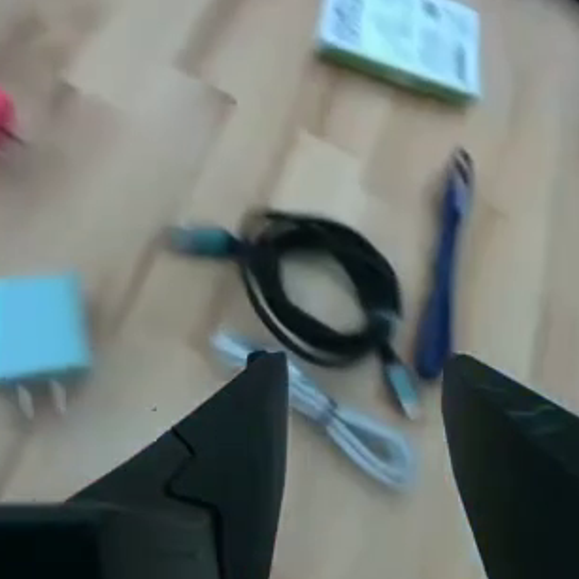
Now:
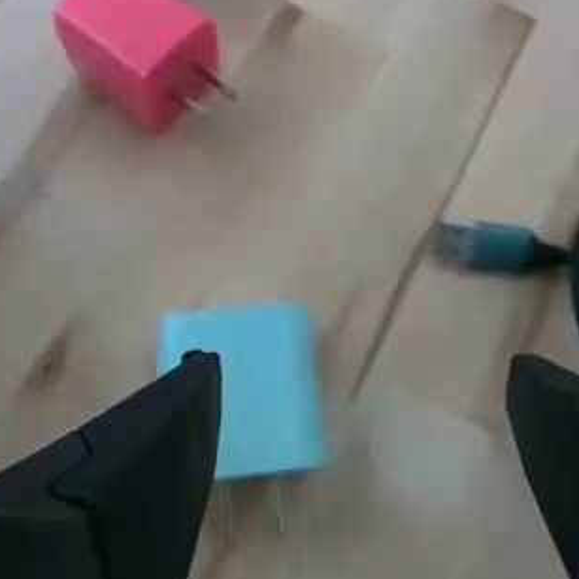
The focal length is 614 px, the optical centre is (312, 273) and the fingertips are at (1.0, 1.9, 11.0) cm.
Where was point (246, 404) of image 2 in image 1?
[36, 331]
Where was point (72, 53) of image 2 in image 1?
out of view
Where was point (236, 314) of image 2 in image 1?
[29, 280]
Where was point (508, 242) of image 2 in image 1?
[211, 237]
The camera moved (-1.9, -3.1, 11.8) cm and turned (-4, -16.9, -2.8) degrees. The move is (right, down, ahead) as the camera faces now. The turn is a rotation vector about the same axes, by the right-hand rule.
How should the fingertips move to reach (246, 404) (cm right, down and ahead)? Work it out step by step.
Match in image 1: (36, 331)
Lens distortion: small
With the camera's turn undone = (36, 331) rotated by (4, 16.9, 2.8) degrees = (233, 277)
Shift in y = 277 - 404 = -127 px
Pixels from centre = 277 - 273 = 4 px
Depth = (focal length * move down - pixels from centre * move ahead) / shift = (614 * (-3.1) - 4 * 11.8) / (-127) = (-1903.4 - 47.2) / (-127) = -1950.6 / (-127) = 15.4 cm
Right of the camera = (x - centre x) * depth / focal length = (246 - 312) * 15.4 / 614 = -1.7 cm
Down from the camera = (y - centre y) * depth / focal length = (404 - 273) * 15.4 / 614 = 3.3 cm
Offset = (right, down, depth) - fingertips = (-1.7, 3.3, 15.4) - (1.0, 1.9, 11.0) = (-2.7, 1.4, 4.4) cm
Would the fingertips close on that exact spot? no
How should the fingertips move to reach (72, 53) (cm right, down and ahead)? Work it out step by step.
Match in image 1: out of view, so can't triangulate
Estimated depth ~ 19.5 cm
Right of the camera = (x - centre x) * depth / focal length = (72 - 312) * 19.5 / 614 = -7.6 cm
Down from the camera = (y - centre y) * depth / focal length = (53 - 273) * 19.5 / 614 = -7.0 cm
Offset = (right, down, depth) - fingertips = (-7.6, -7.0, 19.5) - (1.0, 1.9, 11.0) = (-8.6, -8.9, 8.5) cm
Would the fingertips close on that exact spot? no
